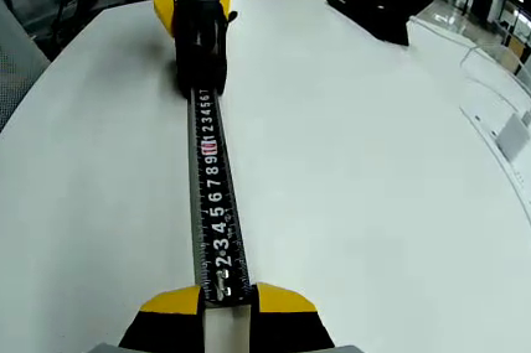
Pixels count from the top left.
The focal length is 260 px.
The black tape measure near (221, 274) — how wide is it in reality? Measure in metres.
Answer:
0.025 metres.
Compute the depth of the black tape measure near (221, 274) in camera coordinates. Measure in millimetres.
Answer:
118 millimetres.
